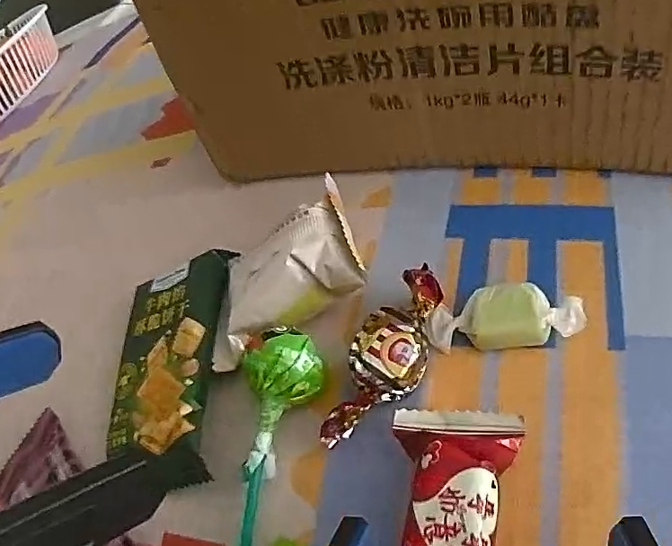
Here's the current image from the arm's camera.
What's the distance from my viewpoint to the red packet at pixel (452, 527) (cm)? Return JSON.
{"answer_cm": 11.7}
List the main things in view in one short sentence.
There is a cardboard box, a dark green cracker pack, a pale packet, a green lollipop, a shiny round candy, a pale green candy, a red packet, a purplish packet and part of a white basket.
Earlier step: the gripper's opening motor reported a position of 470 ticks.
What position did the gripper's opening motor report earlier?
470 ticks
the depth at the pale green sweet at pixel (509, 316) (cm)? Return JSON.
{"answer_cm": 15.9}
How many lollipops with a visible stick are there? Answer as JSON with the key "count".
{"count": 1}
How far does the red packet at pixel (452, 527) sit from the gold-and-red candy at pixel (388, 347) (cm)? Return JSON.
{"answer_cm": 5.6}
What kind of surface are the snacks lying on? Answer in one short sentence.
They are lying on a surface with a colorful pattern of blue, orange, yellow and pale areas.
